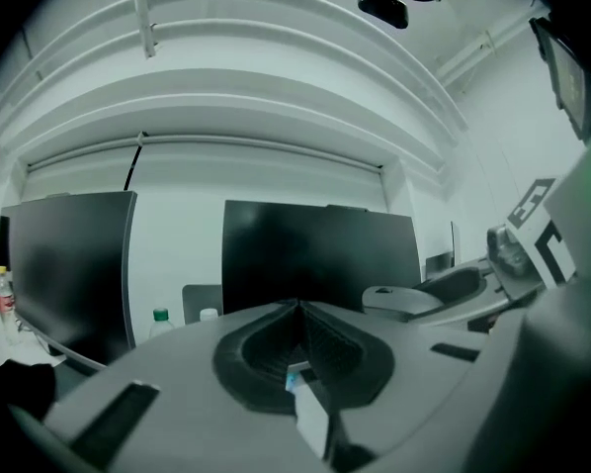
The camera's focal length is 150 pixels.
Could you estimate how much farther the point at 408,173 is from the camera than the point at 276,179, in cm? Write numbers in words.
Seventeen centimetres.

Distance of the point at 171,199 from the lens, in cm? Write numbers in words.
Sixty centimetres.

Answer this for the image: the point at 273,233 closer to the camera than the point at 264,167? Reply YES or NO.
YES.

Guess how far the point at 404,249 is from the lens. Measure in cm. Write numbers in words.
Thirty-seven centimetres.

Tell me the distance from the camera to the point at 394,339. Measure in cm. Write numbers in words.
Five centimetres.

